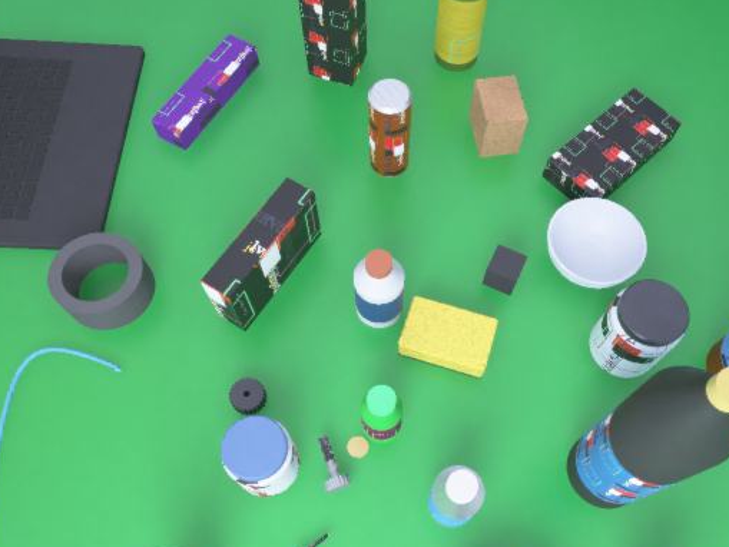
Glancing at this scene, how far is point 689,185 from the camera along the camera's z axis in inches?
35.61

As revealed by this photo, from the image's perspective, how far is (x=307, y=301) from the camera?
83.7 cm

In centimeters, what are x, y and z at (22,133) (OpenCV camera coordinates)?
(-45.4, -18.3, 95.0)

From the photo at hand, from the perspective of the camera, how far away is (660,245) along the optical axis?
862 mm

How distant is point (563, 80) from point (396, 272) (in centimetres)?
45.9

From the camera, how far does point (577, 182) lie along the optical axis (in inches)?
34.02

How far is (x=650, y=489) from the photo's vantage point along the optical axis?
588 millimetres

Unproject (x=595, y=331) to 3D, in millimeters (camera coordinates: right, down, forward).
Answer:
(277, 69, 776)

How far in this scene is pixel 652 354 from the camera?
70.1 centimetres

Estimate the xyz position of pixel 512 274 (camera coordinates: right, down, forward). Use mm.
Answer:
(181, 1, 803)

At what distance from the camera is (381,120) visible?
81.9 cm

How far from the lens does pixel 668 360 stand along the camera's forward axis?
787mm

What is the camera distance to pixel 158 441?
76.0cm
